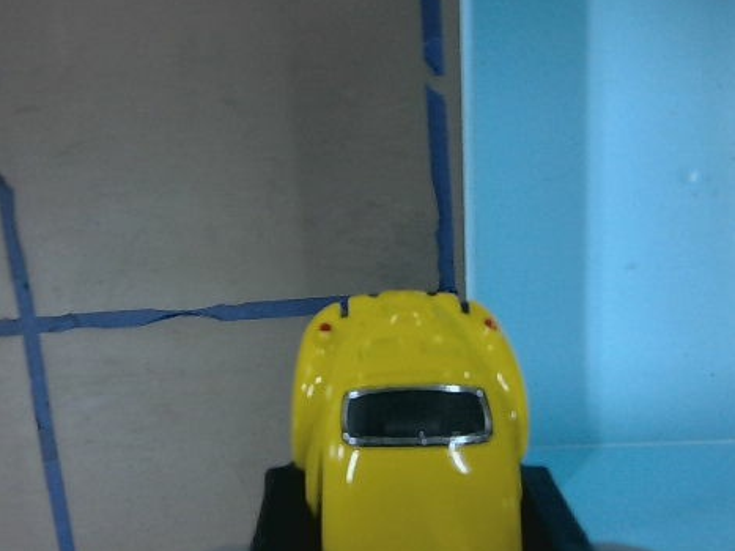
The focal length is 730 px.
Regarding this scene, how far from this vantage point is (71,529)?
1.472ft

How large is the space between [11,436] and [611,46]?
40.2cm

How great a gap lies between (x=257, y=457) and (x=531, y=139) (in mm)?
237

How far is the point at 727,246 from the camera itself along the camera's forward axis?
15.06 inches

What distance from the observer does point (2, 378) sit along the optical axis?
1.398 feet

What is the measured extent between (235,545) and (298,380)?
32.9 centimetres

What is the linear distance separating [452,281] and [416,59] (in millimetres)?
119

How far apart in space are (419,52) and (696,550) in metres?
0.272

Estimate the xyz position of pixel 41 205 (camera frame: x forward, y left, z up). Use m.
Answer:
(0.399, 0.180, 0.039)

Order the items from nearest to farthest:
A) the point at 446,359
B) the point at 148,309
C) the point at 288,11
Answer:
the point at 446,359 → the point at 288,11 → the point at 148,309

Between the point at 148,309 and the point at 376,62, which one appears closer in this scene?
the point at 376,62

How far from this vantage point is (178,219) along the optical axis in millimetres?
397

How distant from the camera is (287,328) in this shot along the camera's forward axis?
0.409 m

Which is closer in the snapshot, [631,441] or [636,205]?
[636,205]

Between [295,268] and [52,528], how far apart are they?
22.5 cm

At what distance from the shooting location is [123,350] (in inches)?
16.44

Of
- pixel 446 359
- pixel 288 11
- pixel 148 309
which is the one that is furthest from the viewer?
pixel 148 309

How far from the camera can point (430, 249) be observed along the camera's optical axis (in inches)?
15.46

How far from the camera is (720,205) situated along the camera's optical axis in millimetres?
378

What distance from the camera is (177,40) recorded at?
37.3 cm

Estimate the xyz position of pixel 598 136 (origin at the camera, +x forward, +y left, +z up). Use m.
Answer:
(0.372, -0.119, 0.072)

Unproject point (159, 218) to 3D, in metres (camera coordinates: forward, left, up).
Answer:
(0.397, 0.114, 0.032)
